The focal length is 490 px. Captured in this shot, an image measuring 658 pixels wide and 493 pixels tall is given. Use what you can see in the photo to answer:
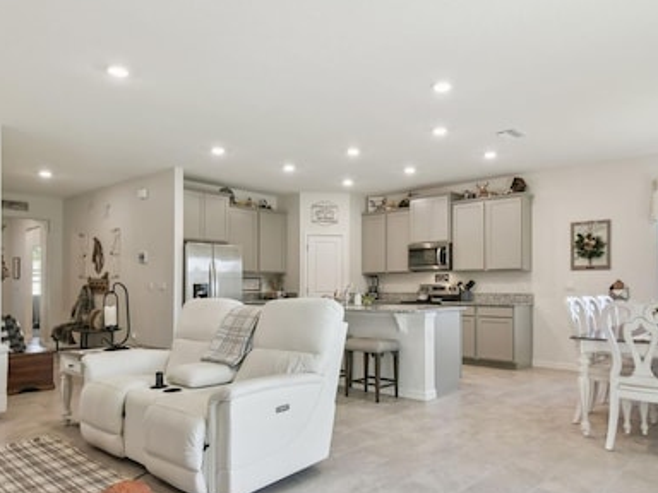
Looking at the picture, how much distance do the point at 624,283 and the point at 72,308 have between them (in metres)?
8.83

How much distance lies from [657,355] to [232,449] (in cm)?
263

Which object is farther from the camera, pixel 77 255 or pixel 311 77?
pixel 77 255

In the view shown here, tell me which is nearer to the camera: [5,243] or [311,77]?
[311,77]

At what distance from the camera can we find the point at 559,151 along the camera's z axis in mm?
5566

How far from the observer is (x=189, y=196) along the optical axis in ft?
24.8

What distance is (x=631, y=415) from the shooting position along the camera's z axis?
368cm

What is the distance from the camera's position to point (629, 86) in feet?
12.1

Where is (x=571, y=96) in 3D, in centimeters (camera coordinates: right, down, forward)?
(204, -125, 396)

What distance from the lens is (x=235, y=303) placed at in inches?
151

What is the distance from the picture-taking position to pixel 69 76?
416cm

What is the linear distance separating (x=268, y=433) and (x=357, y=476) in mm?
630

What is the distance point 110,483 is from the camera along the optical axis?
9.34 ft

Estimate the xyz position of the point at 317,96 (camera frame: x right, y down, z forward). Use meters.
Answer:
(-0.06, -1.24, 4.30)

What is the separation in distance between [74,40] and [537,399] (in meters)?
4.65

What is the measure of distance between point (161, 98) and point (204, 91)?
0.44m

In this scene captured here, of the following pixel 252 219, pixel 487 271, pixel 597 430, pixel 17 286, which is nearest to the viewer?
pixel 597 430

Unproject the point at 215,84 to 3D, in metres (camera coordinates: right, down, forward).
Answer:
(-0.85, -1.25, 4.18)

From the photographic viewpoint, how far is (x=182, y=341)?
3931 mm

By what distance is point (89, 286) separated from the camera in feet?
28.5

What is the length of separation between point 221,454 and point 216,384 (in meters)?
0.88

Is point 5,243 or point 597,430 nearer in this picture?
point 597,430

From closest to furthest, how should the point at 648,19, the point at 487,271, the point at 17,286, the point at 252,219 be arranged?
the point at 648,19 → the point at 487,271 → the point at 252,219 → the point at 17,286
